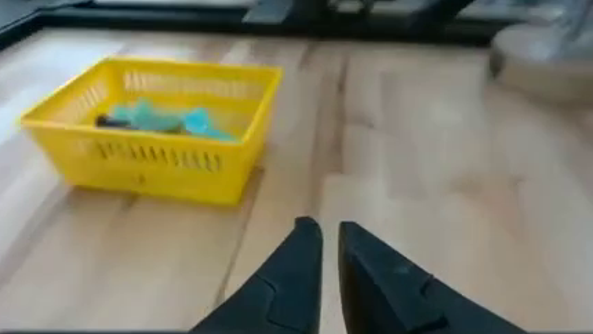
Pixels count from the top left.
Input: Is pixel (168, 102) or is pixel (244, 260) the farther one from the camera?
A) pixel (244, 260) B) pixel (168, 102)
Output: B) pixel (168, 102)
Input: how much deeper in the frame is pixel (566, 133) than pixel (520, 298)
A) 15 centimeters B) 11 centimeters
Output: A) 15 centimeters
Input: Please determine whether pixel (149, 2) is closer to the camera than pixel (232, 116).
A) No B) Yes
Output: A) No
